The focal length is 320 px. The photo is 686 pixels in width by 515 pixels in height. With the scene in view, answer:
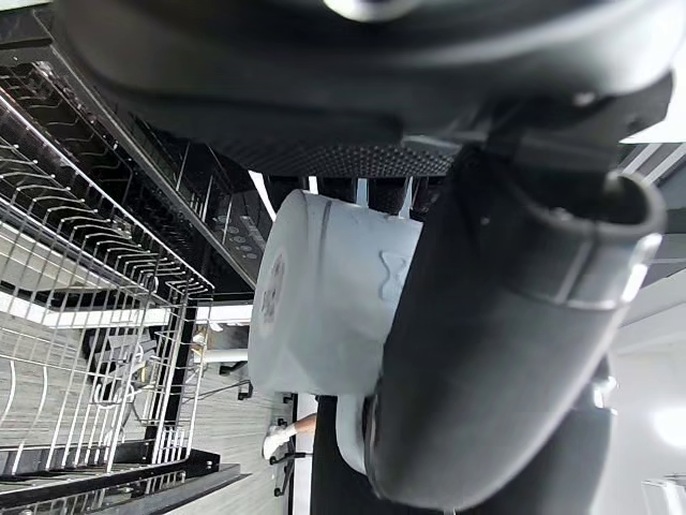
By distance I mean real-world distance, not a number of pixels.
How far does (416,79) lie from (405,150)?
0.100ft

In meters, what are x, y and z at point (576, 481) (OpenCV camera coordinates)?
(0.048, 0.047, 0.070)

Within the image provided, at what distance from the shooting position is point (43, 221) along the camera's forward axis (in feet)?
1.305

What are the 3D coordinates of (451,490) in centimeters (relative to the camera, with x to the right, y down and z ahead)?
(1.8, 4.4, 6.3)

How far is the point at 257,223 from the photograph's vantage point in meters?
0.413

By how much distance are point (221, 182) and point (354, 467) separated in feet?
1.088

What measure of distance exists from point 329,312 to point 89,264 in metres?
0.588

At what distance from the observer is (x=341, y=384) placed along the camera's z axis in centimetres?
8.9

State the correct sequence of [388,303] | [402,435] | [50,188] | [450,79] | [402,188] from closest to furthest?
1. [450,79]
2. [402,435]
3. [388,303]
4. [402,188]
5. [50,188]

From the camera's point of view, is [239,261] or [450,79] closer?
[450,79]

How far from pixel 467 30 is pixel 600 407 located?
0.258 feet

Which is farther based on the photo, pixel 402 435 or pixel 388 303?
pixel 388 303

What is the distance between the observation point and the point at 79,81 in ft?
0.772

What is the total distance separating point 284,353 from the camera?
0.086 m

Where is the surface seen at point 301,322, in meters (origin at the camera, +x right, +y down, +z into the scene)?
(-0.015, 0.013, 0.085)

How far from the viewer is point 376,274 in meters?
0.094

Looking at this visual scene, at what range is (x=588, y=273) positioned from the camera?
1.60 inches

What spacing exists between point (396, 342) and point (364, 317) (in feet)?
0.089

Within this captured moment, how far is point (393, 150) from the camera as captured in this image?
0.071 m

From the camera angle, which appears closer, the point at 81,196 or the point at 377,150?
the point at 377,150

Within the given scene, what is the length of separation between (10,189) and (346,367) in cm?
47.0

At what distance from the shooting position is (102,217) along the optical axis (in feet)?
1.372

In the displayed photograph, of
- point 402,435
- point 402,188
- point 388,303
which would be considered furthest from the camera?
point 402,188
